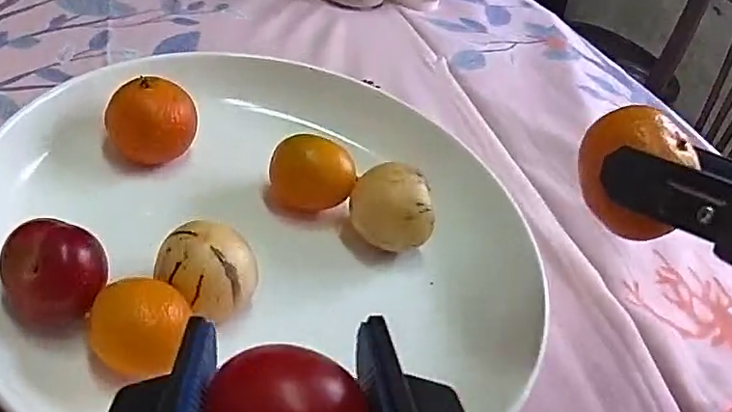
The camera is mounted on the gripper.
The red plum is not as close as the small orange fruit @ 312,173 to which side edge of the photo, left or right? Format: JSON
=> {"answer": "right"}
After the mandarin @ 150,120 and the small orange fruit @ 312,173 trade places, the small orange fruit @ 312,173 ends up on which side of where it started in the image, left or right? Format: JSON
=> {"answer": "left"}
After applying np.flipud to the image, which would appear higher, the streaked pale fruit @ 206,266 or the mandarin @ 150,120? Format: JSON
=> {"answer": "the streaked pale fruit"}
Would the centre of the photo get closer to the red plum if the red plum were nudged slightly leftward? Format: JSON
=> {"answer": "no"}
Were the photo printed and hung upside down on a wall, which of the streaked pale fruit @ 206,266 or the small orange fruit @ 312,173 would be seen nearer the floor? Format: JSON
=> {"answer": "the small orange fruit"}
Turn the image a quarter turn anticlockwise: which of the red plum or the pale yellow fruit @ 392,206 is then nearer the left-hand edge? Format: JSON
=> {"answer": "the pale yellow fruit"}
